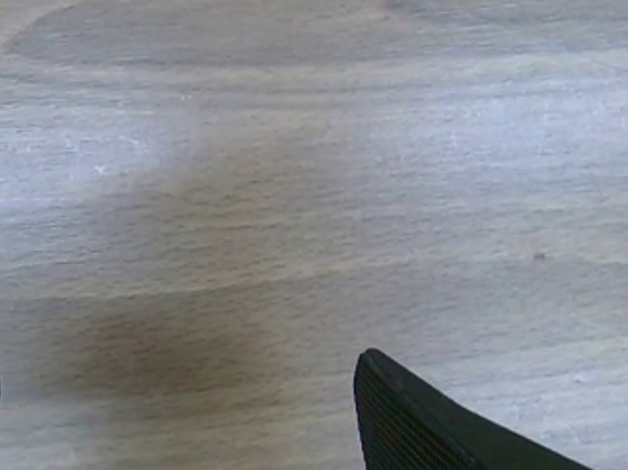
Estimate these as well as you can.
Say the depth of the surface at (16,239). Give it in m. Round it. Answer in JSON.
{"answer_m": 0.19}

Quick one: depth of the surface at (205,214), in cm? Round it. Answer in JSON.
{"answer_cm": 19}

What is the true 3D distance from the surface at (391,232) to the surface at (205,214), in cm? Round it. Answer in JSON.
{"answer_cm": 5}

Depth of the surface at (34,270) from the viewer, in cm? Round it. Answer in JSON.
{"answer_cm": 19}

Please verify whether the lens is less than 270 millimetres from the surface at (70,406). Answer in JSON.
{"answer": true}

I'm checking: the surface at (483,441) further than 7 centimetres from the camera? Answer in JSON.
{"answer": true}

